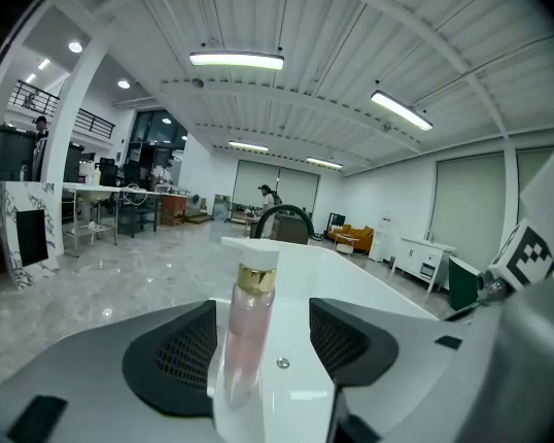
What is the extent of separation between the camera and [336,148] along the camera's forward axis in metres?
4.271

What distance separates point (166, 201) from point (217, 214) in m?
1.939

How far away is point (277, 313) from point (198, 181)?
16.331ft

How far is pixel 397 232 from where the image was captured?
3355 mm

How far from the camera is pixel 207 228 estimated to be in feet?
13.044

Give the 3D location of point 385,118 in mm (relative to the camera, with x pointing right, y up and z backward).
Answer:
(2085, 1953, -2357)

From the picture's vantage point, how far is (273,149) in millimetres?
4745

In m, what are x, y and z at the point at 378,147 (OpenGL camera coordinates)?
(2.667, 1.933, -3.514)

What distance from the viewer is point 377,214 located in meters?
4.152

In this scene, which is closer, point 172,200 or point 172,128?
point 172,200

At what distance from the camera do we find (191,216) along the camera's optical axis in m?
4.203

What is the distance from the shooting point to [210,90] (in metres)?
2.102

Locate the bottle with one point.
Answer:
(248,332)

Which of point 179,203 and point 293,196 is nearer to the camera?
point 179,203

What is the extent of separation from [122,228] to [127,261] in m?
1.364

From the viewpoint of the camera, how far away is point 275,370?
55.9 cm

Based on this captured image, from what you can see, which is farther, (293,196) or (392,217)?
(293,196)

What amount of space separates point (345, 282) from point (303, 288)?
0.388 metres
